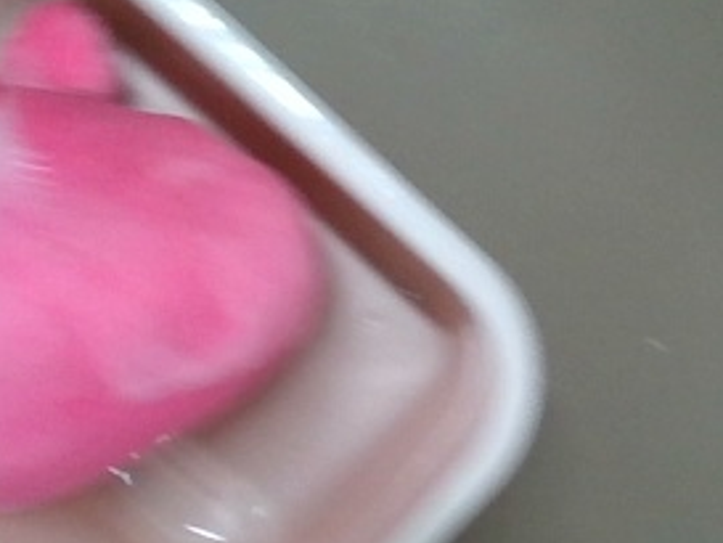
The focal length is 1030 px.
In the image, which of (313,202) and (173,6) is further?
(313,202)

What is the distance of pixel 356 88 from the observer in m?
0.493

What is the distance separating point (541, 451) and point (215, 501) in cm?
16.2

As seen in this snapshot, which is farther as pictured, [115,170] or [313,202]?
[313,202]

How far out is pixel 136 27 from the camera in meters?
0.472

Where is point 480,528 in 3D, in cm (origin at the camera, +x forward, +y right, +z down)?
(51.0, 6.0, 12.9)

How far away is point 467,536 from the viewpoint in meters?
0.510

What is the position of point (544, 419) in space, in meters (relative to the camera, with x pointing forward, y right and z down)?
(0.503, 0.091, 0.074)

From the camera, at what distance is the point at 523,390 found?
0.372 metres

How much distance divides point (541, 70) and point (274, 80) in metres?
0.172

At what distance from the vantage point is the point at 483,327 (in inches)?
14.65

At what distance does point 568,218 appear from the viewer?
1.619ft

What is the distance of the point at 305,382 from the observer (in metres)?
0.499

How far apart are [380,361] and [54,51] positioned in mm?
204

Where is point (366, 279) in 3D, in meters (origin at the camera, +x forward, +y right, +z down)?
(0.492, 0.003, 0.004)

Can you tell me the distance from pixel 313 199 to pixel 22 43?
0.146 meters

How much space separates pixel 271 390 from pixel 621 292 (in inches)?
6.96

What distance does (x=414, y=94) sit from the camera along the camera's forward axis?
491 mm

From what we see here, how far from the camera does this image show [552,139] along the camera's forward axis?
0.490m

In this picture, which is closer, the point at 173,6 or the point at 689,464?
the point at 173,6

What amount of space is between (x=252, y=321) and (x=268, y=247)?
30 mm
